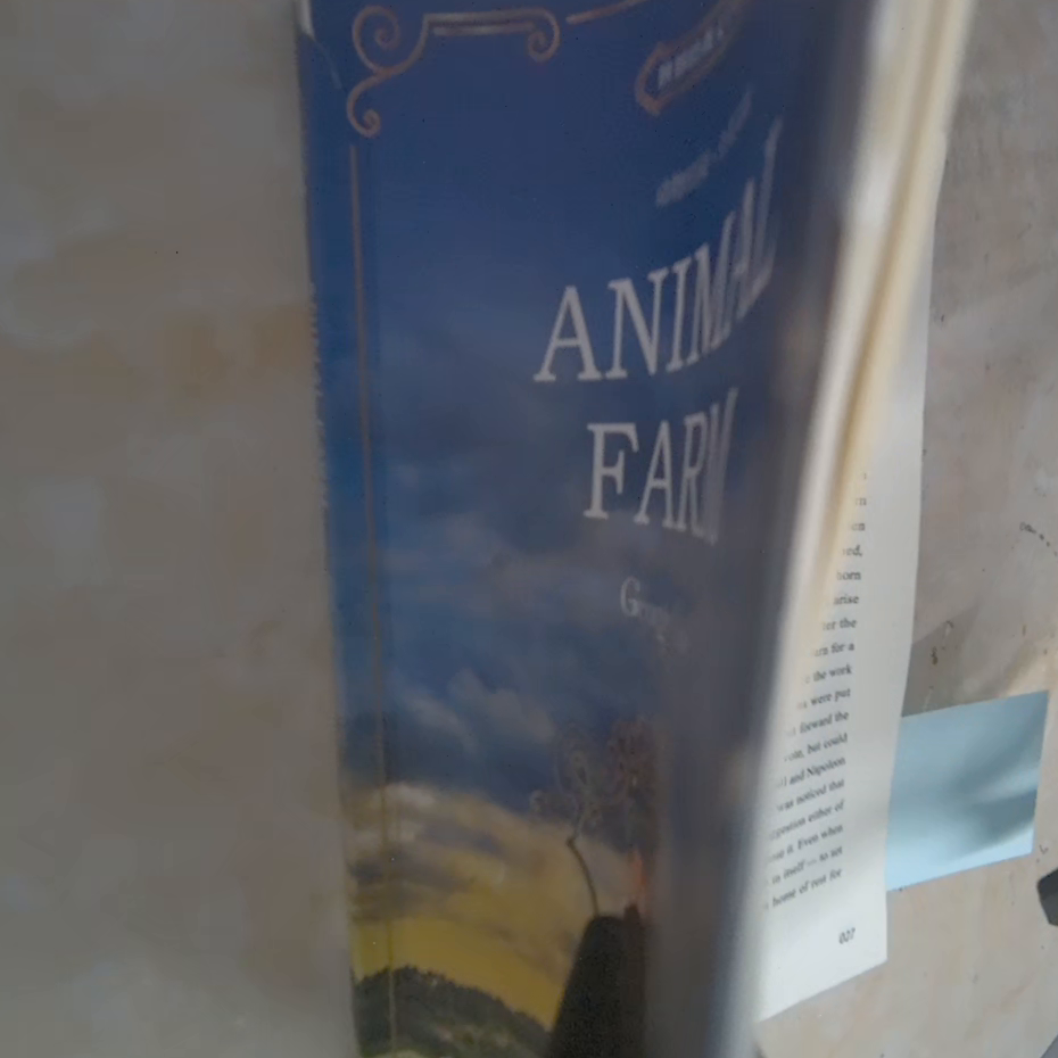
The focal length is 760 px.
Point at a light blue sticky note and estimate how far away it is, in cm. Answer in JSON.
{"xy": [968, 801], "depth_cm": 23.5}
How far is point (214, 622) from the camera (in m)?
0.120
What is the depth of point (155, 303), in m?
0.110
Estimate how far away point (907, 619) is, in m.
0.208
